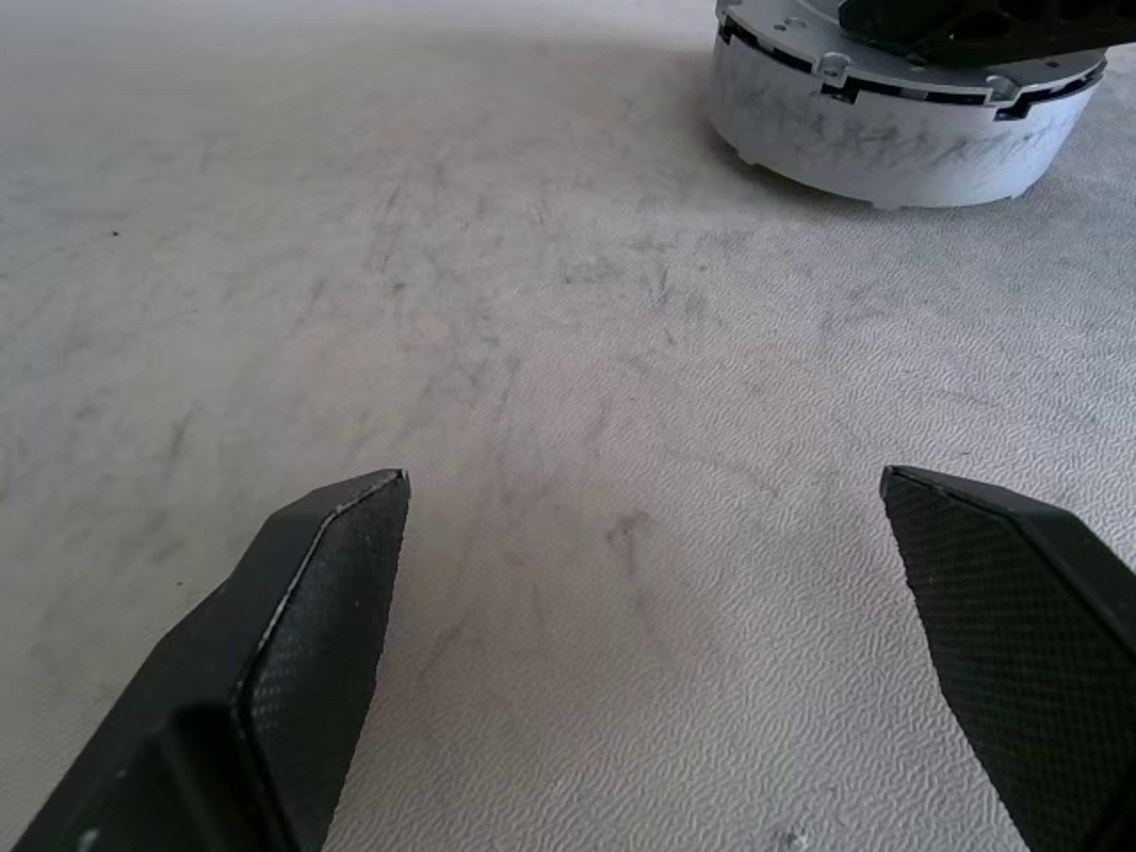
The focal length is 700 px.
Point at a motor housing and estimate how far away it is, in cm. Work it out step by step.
Position in the image: (890, 153)
Edges: (713, 76), (1062, 143)
Apparent span = √((1062 - 713)² + (143 - 76)²) = 355 px
Real span ≈ 8.3 cm
Depth = focal length · real span / apparent span = 700 · 8.3 / 355 = 16.4 cm
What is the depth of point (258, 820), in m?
0.060
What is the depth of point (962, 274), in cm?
15.5
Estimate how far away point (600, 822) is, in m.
0.082
